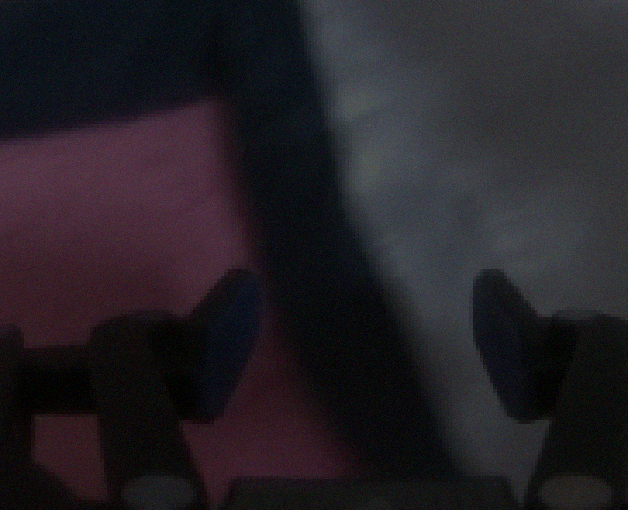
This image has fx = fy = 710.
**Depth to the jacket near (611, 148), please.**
29.4 centimetres

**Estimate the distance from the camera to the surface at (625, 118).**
30.8 centimetres

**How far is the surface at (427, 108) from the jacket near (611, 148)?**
8.8 centimetres

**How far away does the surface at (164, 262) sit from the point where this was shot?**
27.2 centimetres

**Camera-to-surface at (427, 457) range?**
21.1 centimetres

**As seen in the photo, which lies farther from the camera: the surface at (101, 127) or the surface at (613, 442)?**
the surface at (101, 127)

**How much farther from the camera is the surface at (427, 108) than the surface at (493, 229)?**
5.7 centimetres

